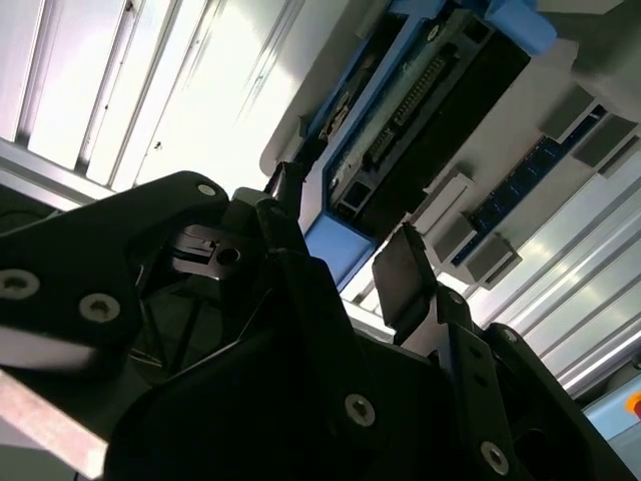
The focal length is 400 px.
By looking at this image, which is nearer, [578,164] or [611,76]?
[611,76]

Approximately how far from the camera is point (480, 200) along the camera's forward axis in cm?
29.2

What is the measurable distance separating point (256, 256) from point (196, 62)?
19.2 cm

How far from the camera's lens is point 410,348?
0.113 m

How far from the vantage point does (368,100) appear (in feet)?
0.466

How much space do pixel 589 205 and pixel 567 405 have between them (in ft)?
0.878

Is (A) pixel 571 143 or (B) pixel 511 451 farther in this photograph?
(A) pixel 571 143

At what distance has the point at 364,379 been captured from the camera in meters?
0.069

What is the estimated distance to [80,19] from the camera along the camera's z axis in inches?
9.13

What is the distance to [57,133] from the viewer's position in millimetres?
267

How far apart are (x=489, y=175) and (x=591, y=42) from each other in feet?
0.539

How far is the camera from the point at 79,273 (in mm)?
65

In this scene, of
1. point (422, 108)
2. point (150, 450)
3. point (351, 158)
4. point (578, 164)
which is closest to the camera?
point (150, 450)

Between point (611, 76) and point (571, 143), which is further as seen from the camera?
point (571, 143)

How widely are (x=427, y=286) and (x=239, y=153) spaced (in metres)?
0.195

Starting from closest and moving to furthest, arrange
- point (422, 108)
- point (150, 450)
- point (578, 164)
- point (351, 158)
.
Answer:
point (150, 450)
point (422, 108)
point (351, 158)
point (578, 164)

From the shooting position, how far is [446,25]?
0.112 meters

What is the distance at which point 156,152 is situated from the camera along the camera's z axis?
0.908 ft

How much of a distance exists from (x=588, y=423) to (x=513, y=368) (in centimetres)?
1.9

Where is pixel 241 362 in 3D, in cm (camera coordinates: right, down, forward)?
(-1.4, 2.2, 7.2)

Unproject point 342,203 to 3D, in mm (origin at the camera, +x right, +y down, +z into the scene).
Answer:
(7, -11, 127)

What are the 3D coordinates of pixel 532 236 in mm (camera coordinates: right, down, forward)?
(172, -1, 319)

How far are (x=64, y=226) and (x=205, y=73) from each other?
0.207 meters
